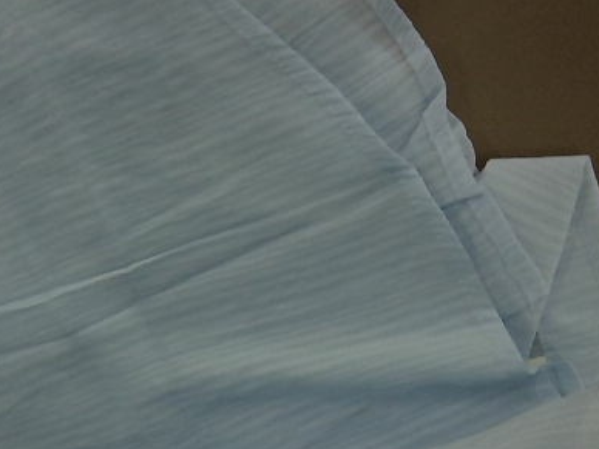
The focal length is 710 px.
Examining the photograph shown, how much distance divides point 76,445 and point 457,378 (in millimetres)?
180

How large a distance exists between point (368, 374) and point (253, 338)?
0.052m

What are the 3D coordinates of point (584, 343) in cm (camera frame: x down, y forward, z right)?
(4.9, 30.0, 11.6)

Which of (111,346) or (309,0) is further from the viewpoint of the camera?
(111,346)

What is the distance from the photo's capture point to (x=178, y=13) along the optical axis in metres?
0.295

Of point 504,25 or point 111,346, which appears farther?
point 111,346

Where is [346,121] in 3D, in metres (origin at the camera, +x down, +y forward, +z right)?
(-0.041, 0.293, 0.019)

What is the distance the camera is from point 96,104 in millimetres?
302

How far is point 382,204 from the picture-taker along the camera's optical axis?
29.8 centimetres

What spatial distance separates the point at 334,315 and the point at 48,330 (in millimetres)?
132

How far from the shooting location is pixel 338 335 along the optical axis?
31.0cm

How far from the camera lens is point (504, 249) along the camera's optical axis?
0.976 feet

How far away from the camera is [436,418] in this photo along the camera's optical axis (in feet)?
1.023

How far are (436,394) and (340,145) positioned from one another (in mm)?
114

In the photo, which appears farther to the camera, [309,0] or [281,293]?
[281,293]

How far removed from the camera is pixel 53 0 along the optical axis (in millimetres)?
298

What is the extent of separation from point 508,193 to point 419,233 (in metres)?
0.038

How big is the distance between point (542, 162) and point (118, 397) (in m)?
0.210

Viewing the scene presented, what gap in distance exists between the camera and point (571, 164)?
28.9 centimetres

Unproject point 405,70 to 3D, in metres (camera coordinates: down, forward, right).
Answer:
(-0.060, 0.287, 0.041)

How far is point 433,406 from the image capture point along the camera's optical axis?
1.020 feet
